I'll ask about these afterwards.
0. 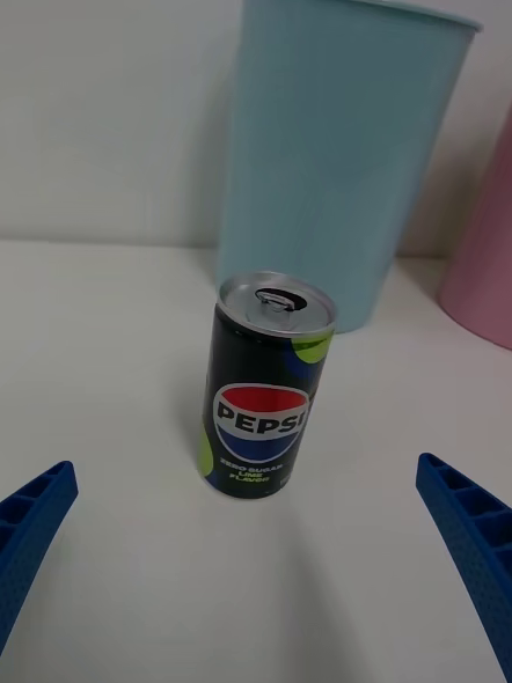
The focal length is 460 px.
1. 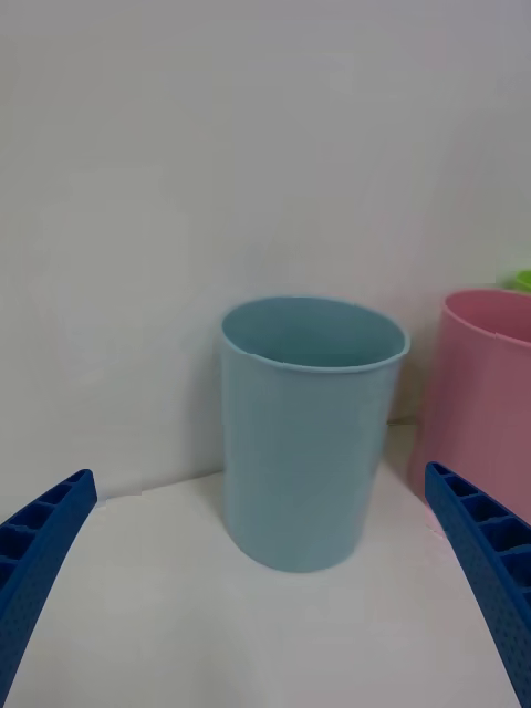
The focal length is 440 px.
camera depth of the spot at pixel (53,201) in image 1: 351 millimeters
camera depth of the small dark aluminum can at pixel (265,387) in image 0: 189 millimeters
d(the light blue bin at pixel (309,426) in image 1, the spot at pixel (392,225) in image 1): 275 millimeters
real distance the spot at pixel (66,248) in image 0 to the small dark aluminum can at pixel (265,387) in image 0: 341 millimeters
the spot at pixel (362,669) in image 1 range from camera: 340 millimeters
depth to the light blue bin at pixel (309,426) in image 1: 335 millimeters
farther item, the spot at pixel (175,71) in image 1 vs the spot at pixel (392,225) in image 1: the spot at pixel (392,225) in image 1
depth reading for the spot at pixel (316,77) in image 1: 391 millimeters
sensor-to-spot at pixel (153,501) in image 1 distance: 493 millimeters
